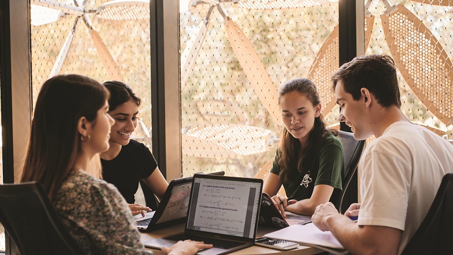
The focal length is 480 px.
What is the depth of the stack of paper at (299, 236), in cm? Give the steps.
Opposite edges: (264, 236), (344, 248)
True size ≈ 30.6 cm
Size in the image = √((344 - 264)² + (248 - 236)²) = 81 px
Depth = focal length × true size / size in the image = 480 × 30.6 / 81 = 181.3 cm
